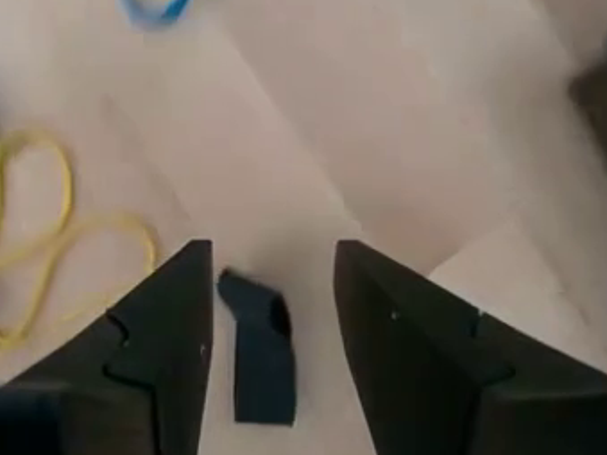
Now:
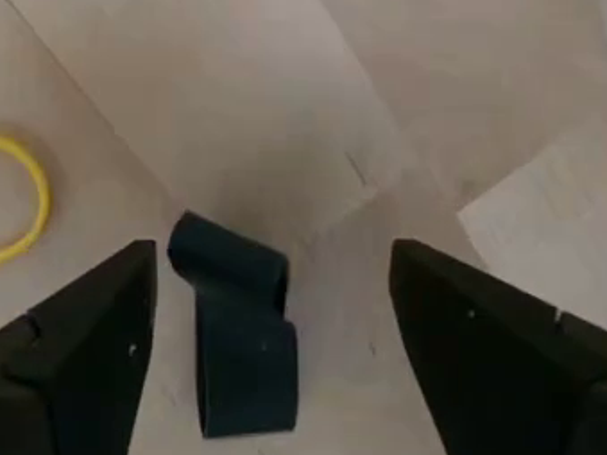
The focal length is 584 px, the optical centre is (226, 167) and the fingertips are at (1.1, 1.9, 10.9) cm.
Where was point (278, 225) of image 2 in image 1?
[283, 282]
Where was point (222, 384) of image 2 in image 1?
[247, 378]
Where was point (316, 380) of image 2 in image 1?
[310, 394]
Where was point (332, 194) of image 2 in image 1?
[317, 264]
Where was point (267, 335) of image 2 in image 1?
[276, 352]
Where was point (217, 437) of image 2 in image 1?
[243, 423]
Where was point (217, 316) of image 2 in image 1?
[247, 339]
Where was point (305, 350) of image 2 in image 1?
[302, 369]
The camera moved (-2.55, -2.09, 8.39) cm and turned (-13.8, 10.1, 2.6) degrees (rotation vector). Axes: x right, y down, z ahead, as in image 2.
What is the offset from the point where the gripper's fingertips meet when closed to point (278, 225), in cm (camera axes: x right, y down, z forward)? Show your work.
Same point in image 1: (283, 282)
Lens distortion: small
Without the rotation = (283, 282) rotated by (13.8, -10.1, -2.6) degrees = (181, 139)
Shift in x = 181 − 278 = -97 px
Pixels from centre = 181 − 226 = -45 px
Depth = (focal length × move right − pixels from centre × move ahead) ÷ shift = (584 × (-2.55) − (-45) × 8.39) ÷ (-97) = (-1489.2 − (-377.55)) ÷ (-97) = -1111.65 ÷ (-97) = 11.5 cm
Right of the camera = (x − centre x) × depth ÷ focal length = (278 − 226) × 11.5 ÷ 584 = 1.0 cm
Down from the camera = (y − centre y) × depth ÷ focal length = (225 − 167) × 11.5 ÷ 584 = 1.1 cm
From the fingertips = (right, down, depth) − fingertips = (1.0, 1.1, 11.5) − (1.1, 1.9, 10.9) = (-0.1, -0.8, 0.6) cm
Would the fingertips close on that exact spot? maybe
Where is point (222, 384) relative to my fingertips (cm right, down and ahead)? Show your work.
Same point in image 1: (247, 378)
Lens distortion: small
Without the rotation = (247, 378) rotated by (13.8, -10.1, -2.6) degrees = (151, 231)
Shift in y = 231 − 384 = -153 px
Pixels from centre = 231 − 167 = 64 px
Depth = (focal length × move down − pixels from centre × move ahead) ÷ shift = (584 × (-2.09) − 64 × 8.39) ÷ (-153) = (-1220.56 − 536.96) ÷ (-153) = -1757.52 ÷ (-153) = 11.5 cm
Right of the camera = (x − centre x) × depth ÷ focal length = (222 − 226) × 11.5 ÷ 584 = -0.1 cm
Down from the camera = (y − centre y) × depth ÷ focal length = (384 − 167) × 11.5 ÷ 584 = 4.3 cm
From the fingertips = (right, down, depth) − fingertips = (-0.1, 4.3, 11.5) − (1.1, 1.9, 10.9) = (-1.2, 2.4, 0.6) cm
Would the fingertips close on that exact spot? no
